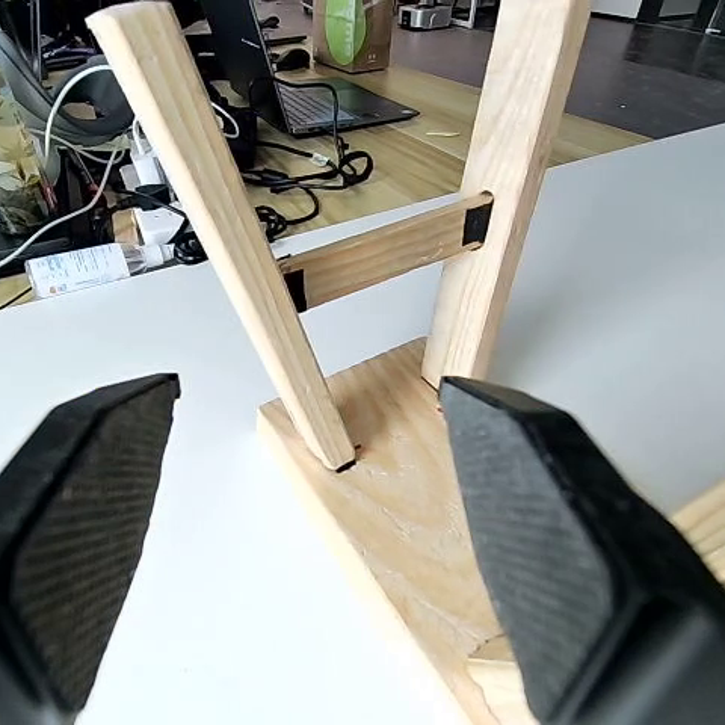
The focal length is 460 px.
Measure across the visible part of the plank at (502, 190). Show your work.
Physical span ≈ 3.4 cm
Edges: (463, 182), (537, 198)
Span in the image = √((537 − 463)² + (198 − 182)²) = 76 px
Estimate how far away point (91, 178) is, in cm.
57.7
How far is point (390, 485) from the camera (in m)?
0.25
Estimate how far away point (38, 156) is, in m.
0.48
